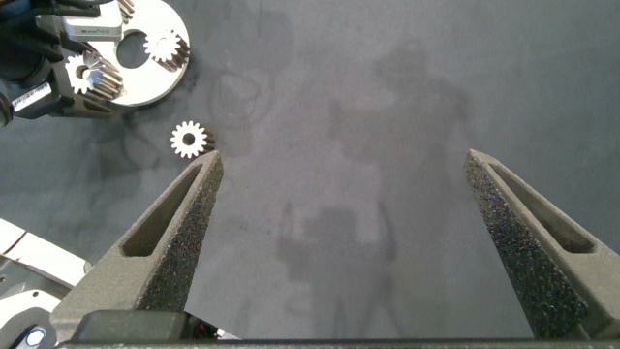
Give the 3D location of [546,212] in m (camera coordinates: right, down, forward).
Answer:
(0.068, 0.011, 0.091)

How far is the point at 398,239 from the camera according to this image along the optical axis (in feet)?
1.17

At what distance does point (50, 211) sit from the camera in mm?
383

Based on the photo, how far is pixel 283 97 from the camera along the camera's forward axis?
37.6cm

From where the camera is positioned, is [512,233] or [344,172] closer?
[512,233]

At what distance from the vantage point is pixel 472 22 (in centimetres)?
37.0

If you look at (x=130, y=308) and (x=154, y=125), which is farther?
(x=154, y=125)

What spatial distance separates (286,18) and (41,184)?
366 mm

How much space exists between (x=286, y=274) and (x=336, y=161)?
14.3 centimetres

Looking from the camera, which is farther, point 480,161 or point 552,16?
point 552,16

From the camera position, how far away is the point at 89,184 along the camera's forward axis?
15.08 inches

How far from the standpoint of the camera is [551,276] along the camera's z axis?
78mm

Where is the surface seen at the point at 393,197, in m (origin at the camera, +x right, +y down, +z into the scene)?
(0.091, 0.026, 0.361)

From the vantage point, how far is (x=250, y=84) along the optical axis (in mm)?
380

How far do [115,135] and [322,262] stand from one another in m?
0.29

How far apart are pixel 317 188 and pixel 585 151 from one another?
0.31 meters

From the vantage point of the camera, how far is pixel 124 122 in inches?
15.20

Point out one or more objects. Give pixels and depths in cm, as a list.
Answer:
- plate (136,87): 37.8 cm
- loose gear (189,139): 36.1 cm
